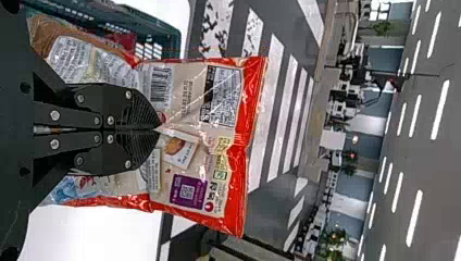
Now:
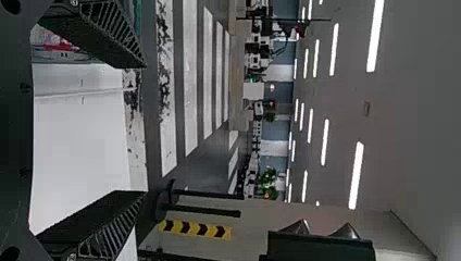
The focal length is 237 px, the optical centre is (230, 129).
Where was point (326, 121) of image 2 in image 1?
[419, 192]
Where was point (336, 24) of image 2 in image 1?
[446, 81]
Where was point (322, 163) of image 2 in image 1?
[407, 244]
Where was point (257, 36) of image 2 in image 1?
[345, 84]
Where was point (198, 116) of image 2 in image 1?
[265, 158]
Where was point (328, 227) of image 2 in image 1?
out of view
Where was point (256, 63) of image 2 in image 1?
[339, 111]
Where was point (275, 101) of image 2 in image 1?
[358, 154]
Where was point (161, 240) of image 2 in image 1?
out of view
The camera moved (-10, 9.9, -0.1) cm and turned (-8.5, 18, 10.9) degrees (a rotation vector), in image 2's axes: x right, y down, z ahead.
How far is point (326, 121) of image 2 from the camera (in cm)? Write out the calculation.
Same point in image 1: (419, 192)
Lens distortion: small
Corrected for the turn = (419, 192) rotated by (8.5, -18, -10.9) degrees = (321, 125)
Shift in x = 321 - 326 = -5 px, too small to triangulate
Depth ~ 628.5 cm
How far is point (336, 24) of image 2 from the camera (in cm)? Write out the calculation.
Same point in image 1: (446, 81)
Lens distortion: small
Corrected for the turn = (446, 81) rotated by (8.5, -18, -10.9) degrees = (331, 28)
Shift in x = 331 - 336 = -5 px, too small to triangulate
Depth ~ 577.6 cm
